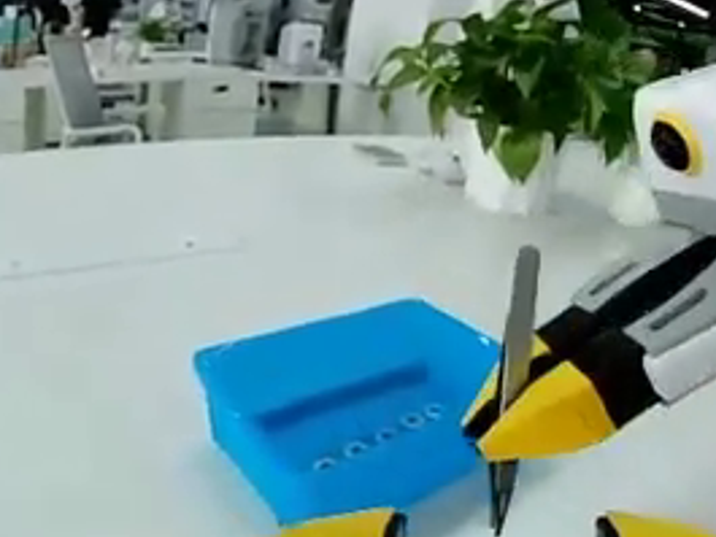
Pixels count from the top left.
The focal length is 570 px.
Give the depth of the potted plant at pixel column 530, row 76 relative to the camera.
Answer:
About 63.5 centimetres.
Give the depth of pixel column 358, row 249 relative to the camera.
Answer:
About 63.7 centimetres.
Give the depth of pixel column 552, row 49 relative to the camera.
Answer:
About 64.8 centimetres.
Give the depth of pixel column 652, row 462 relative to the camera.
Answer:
About 31.1 centimetres.
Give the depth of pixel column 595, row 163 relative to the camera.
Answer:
About 128.6 centimetres.
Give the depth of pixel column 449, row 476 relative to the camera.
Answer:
About 29.6 centimetres.
